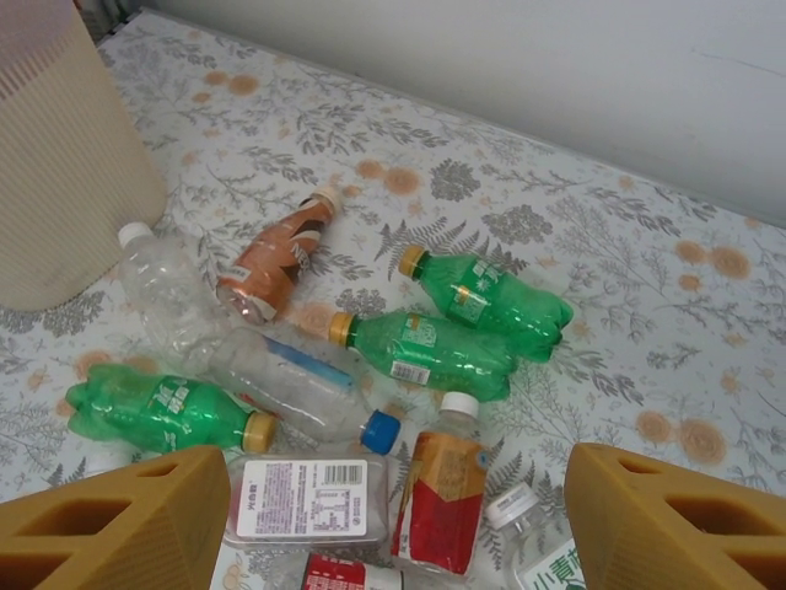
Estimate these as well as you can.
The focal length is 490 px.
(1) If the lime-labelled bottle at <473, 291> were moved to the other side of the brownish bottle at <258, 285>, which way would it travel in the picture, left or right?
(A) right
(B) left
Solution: (B)
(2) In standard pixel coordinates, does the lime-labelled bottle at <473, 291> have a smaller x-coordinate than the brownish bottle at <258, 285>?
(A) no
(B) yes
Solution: (A)
